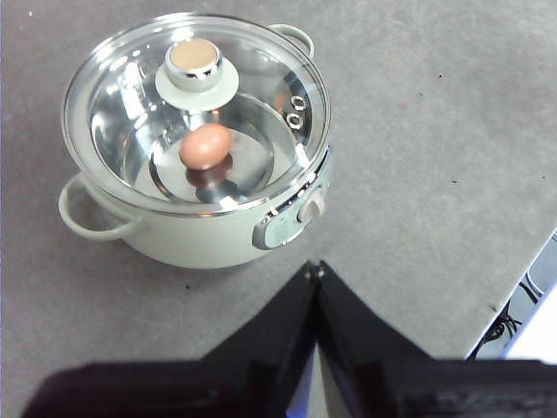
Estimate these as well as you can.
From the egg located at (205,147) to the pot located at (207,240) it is 11.3 centimetres.
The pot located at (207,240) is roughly 23.1 centimetres across.
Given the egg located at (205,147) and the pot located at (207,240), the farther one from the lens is the egg.
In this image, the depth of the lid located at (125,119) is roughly 44.0 centimetres.
